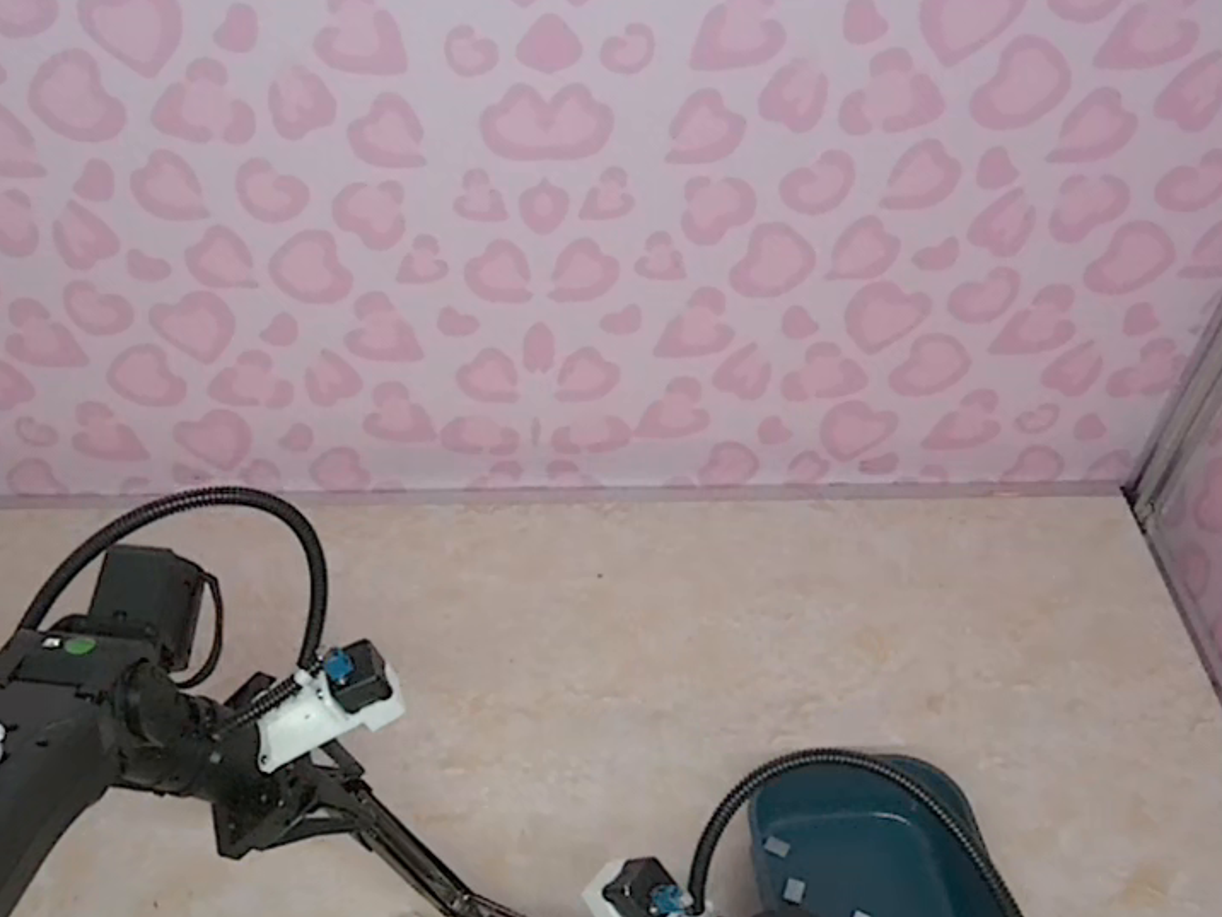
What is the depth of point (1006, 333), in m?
1.13
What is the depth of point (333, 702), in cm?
73.7
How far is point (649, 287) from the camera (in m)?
1.09
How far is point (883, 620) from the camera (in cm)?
114.0
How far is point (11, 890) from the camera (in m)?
0.55
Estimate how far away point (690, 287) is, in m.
1.10
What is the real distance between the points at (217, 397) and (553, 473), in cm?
33.1
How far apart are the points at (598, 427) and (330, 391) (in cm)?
25.3
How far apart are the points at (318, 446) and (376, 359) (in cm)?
12.8
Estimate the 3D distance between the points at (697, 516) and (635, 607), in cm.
13.4
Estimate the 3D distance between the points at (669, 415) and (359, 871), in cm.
51.8
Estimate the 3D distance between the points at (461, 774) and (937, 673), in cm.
42.1
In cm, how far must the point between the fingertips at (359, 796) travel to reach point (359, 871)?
16.5
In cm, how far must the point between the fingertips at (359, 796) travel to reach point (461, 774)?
20.5
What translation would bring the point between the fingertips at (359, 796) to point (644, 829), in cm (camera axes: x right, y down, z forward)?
21.1, 5.0, 16.4
